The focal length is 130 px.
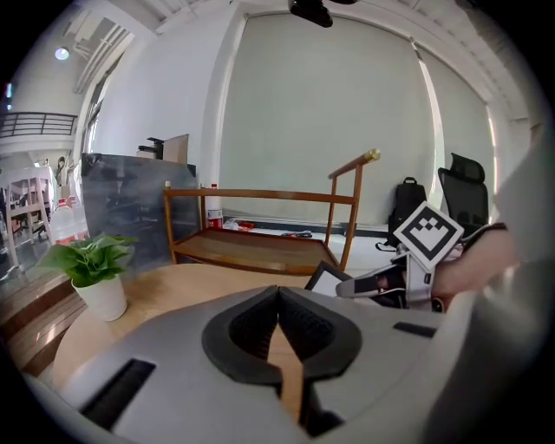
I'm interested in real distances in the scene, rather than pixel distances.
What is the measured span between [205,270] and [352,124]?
43.80 inches

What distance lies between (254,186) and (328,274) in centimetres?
72.2

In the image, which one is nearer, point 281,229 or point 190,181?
point 190,181

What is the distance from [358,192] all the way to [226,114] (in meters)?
0.96

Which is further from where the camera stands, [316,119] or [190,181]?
[316,119]

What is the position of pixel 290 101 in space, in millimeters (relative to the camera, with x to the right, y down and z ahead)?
(88, -792, 676)

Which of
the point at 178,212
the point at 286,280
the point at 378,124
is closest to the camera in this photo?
the point at 286,280

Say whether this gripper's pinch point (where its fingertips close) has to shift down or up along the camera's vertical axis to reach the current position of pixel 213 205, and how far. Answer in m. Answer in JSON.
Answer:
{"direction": "up", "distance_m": 0.153}

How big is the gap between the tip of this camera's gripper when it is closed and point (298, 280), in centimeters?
26.4

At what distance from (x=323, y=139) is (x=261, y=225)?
0.74 meters

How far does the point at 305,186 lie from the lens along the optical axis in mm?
805

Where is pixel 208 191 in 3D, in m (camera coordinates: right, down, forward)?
(-0.218, -0.097, 0.381)

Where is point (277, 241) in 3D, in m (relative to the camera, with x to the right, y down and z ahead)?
(0.002, 0.100, 0.656)

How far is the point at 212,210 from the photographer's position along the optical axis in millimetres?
734

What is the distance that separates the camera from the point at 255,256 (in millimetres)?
507

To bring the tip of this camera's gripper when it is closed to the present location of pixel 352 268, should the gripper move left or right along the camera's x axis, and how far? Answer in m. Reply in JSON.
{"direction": "right", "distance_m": 0.358}

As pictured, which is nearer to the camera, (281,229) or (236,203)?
(236,203)

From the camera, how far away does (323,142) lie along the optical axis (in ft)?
2.39

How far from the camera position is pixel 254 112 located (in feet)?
2.34

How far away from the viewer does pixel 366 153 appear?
288 mm

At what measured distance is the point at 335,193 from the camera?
1.956ft

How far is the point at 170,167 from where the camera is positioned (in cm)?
44.5

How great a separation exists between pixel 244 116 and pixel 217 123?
0.18m

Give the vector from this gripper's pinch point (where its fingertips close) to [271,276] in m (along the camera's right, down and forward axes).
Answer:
(-0.024, 0.103, 0.250)

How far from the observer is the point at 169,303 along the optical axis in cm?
21.5

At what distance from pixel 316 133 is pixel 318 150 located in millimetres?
116

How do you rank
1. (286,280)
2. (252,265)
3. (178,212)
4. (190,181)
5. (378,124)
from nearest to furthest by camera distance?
(286,280) < (252,265) < (178,212) < (190,181) < (378,124)
